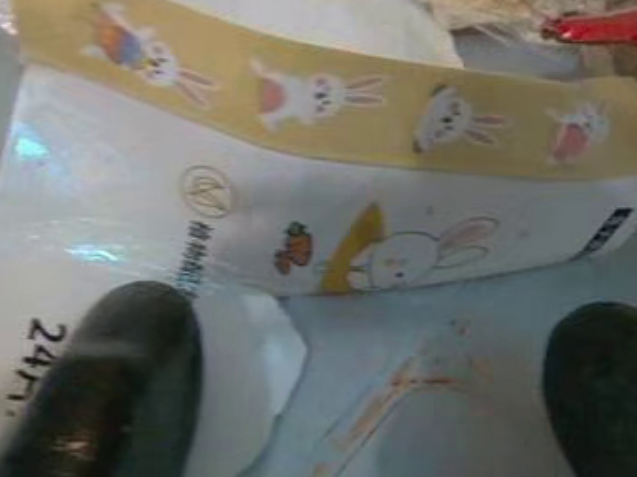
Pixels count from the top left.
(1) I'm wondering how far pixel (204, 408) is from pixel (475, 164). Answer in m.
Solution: 0.053
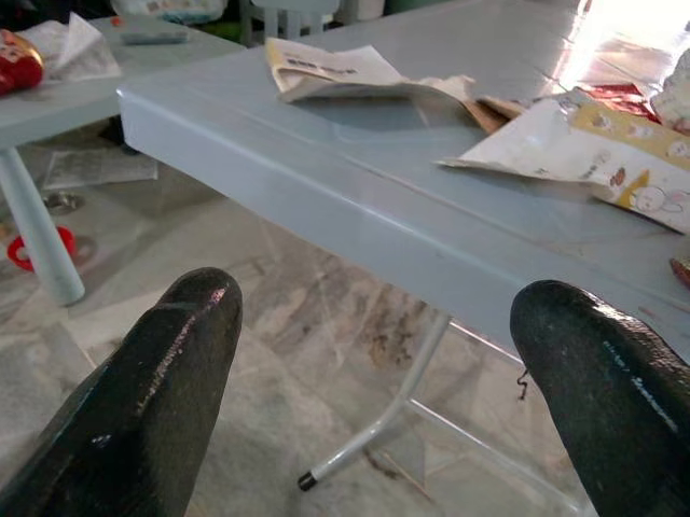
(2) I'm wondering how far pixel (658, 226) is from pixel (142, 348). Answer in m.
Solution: 0.261
